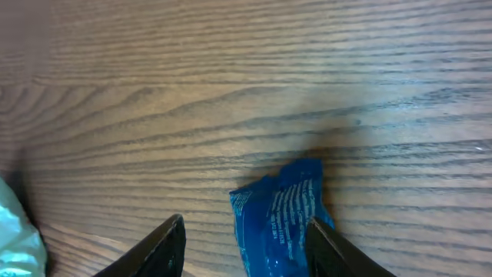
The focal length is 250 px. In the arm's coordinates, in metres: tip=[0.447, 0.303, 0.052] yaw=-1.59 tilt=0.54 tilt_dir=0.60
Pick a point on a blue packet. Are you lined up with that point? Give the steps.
Blue packet: at (277, 203)
Going straight down, the gripper lands at: (262, 209)
Gap right in the image ≈ 0.006 m
Gap up in the image ≈ 0.002 m
Image right, in the arm's axes = (cos(yaw), sin(yaw)) = (cos(-1.59), sin(-1.59)) = (-0.019, -1.000)
Image up, in the arm's axes = (-sin(yaw), cos(yaw)) = (1.000, -0.019)
Move = gap right · image right + gap up · image up = 0.006 · (-0.019, -1.000) + 0.002 · (1.000, -0.019) = (0.002, -0.006) m
Target = tip + move = (0.447, 0.303) + (0.002, -0.006) = (0.449, 0.297) m
Length of the move = √(0.002² + (-0.006)²) = 0.006 m
Lined up (within 0.02 m)? 0.006 < 0.02, so yes
